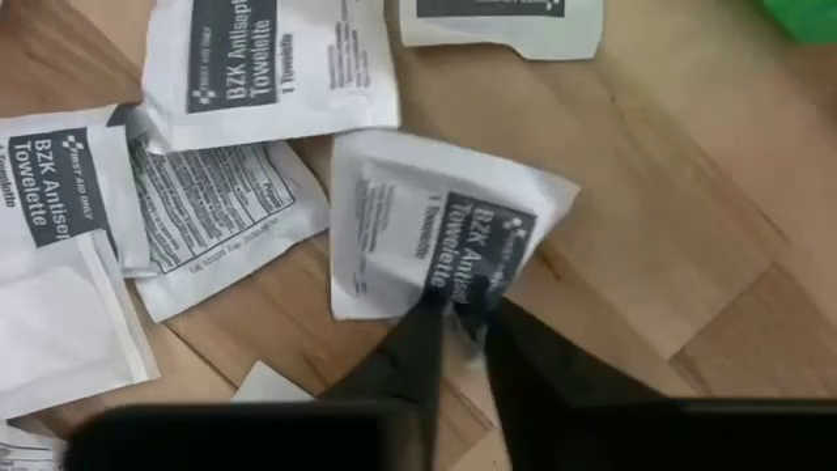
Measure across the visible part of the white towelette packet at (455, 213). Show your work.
Real span: about 3.5 cm
Edge pixels: (455, 147), (455, 306)
Span in pixels = 306 - 147 = 159 px
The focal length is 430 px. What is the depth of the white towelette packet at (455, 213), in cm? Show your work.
Distance from the camera = focal length * real span / span in pixels = 430 * 3.5 / 159 = 9.5 cm
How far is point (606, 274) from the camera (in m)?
0.094
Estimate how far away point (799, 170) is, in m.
0.090
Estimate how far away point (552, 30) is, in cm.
8.9
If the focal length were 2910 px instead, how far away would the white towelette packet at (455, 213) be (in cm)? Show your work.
Distance from the camera = focal length * real span / span in pixels = 2910 * 3.5 / 159 = 64.1 cm
